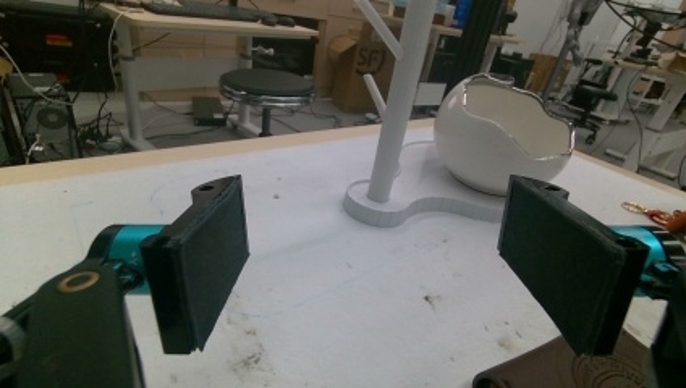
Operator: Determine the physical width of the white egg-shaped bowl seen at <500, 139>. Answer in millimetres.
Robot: Around 124 mm, I'd say.
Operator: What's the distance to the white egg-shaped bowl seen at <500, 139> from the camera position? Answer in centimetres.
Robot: Maybe 30.7 cm.
